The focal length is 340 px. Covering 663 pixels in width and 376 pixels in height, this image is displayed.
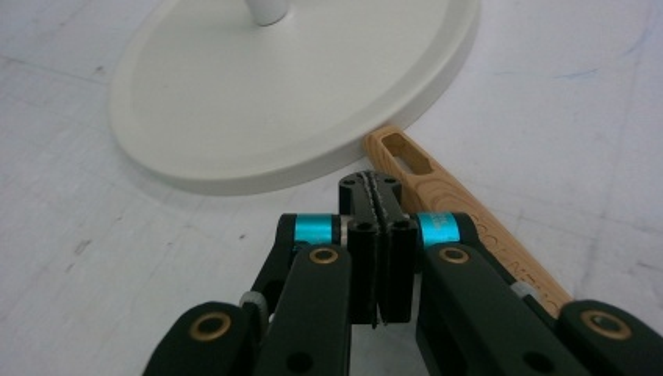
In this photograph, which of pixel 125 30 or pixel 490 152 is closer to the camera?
pixel 490 152

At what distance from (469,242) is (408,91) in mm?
71

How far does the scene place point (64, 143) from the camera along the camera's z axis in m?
0.200

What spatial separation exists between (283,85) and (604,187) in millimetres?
119

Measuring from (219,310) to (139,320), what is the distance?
90 millimetres

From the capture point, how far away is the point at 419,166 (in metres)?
0.101

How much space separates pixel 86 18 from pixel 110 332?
0.940 feet

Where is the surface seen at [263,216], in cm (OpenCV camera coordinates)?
(-2.6, 1.1, 13.1)

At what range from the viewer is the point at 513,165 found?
113mm

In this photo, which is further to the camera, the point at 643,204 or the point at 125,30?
the point at 125,30

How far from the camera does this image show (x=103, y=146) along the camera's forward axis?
7.35 inches

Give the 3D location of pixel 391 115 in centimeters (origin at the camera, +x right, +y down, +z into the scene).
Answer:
(2.2, -2.6, 12.4)

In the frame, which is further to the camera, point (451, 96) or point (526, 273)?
point (451, 96)

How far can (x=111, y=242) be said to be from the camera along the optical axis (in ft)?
0.487

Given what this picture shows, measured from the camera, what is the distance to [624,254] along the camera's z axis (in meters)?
0.091

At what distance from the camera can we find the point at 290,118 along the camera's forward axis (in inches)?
5.25

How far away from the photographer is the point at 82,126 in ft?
0.671
